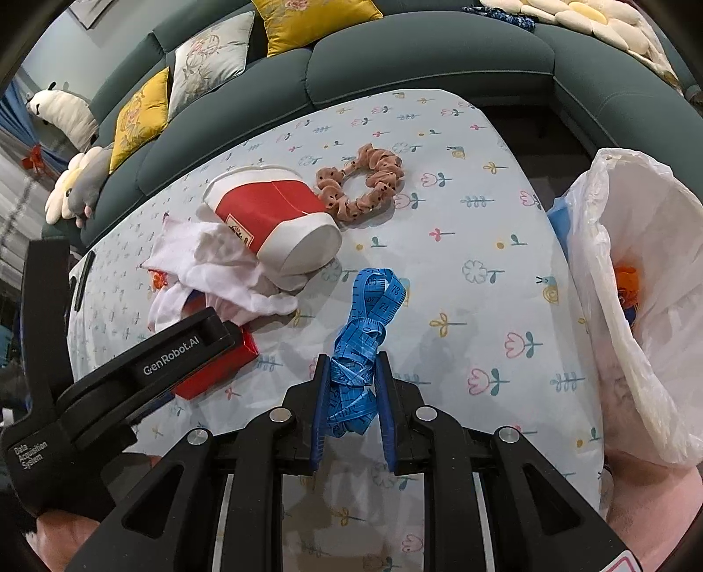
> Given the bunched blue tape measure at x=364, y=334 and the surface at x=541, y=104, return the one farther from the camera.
The surface at x=541, y=104
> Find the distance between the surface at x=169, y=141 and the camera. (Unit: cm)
~65.8 centimetres
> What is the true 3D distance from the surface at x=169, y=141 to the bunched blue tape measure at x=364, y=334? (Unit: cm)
~98.9 centimetres
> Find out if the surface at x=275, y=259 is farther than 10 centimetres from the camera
Yes
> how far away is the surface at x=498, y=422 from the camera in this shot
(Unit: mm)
~124 millimetres
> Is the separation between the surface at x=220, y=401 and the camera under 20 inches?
Yes
